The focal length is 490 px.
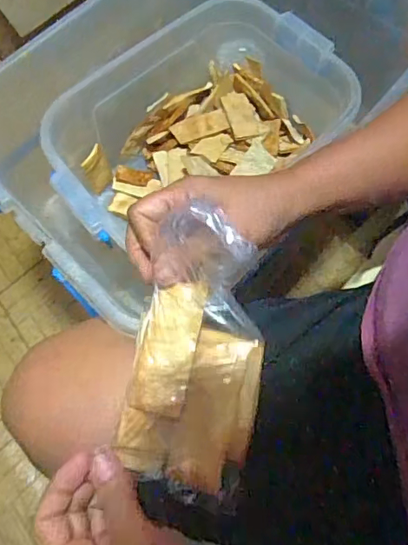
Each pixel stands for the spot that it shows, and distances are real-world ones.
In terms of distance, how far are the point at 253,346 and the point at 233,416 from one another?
0.046 metres

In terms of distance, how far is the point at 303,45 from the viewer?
0.563 meters

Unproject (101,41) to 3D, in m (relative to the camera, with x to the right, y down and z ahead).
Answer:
(-0.129, -0.290, 0.560)

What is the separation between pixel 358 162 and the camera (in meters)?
0.347

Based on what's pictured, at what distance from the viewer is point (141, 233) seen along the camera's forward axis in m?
0.342

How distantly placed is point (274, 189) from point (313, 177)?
0.030m

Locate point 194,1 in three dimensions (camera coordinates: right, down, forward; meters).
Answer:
(-0.013, -0.389, 0.633)

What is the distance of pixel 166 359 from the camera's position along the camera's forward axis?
1.096ft

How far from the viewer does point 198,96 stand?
0.662m

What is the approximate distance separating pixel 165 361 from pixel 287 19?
44.3 centimetres

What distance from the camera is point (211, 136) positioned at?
2.113ft

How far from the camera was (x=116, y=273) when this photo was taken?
0.685 meters

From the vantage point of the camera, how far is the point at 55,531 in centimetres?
32.6

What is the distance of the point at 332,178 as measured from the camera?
34.7 cm

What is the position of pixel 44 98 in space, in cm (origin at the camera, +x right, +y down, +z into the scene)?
(-19.3, -21.1, 55.5)
